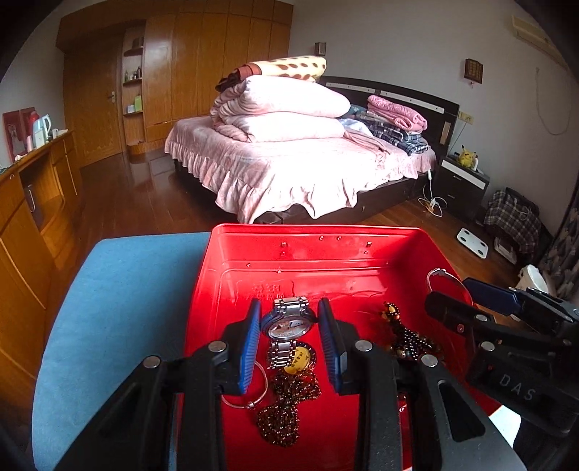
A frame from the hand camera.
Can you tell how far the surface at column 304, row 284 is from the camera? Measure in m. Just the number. 0.25
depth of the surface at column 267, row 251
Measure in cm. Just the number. 24
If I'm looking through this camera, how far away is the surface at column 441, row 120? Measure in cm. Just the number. 155
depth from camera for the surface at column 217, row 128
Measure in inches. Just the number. 41
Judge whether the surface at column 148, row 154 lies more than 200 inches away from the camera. No.
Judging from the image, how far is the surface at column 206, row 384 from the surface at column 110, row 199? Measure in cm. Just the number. 207
